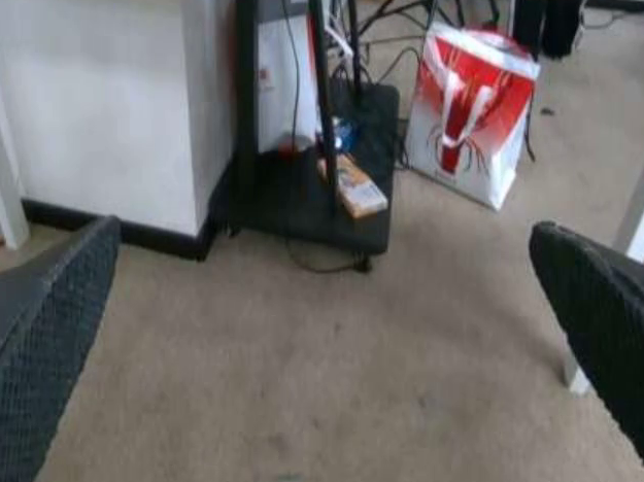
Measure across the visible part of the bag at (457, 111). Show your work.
Real span ≈ 27.9 cm
Edges: (414, 102), (524, 127)
Span in pixels = √((524 - 414)² + (127 - 102)²) = 113 px
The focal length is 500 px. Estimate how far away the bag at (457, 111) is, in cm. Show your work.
Depth = focal length × real span / span in pixels = 500 × 27.9 / 113 = 123.5 cm
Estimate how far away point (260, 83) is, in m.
1.148
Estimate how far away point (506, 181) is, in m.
1.362
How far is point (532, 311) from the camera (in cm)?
108.8
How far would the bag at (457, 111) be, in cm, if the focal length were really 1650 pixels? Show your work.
Depth = focal length × real span / span in pixels = 1650 × 27.9 / 113 = 407.4 cm
